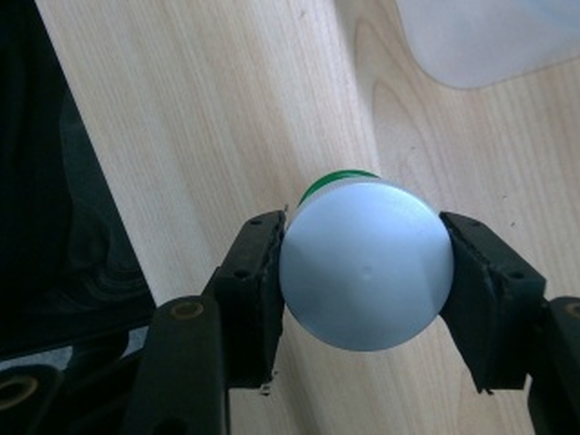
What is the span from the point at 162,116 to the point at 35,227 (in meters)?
0.155

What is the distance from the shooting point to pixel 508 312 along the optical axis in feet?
0.221

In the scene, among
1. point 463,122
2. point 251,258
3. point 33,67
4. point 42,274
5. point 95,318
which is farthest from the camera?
point 95,318

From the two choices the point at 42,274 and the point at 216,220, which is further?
the point at 42,274

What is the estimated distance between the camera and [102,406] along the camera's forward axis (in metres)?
0.065

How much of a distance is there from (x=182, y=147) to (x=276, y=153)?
0.043 meters

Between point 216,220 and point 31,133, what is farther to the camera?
point 31,133

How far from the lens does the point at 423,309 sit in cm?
8.7

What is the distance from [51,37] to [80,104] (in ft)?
0.102

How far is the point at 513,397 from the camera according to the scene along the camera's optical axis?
0.189 metres

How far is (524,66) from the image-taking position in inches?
6.69

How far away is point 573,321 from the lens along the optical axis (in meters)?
0.060

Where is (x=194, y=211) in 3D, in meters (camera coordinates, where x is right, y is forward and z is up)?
(-0.044, 0.189, 0.003)

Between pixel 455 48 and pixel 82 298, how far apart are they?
1.086 ft

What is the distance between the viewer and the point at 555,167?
0.175m

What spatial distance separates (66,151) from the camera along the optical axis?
0.876ft

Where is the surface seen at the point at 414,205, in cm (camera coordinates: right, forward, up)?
(2.8, 8.5, 0.3)
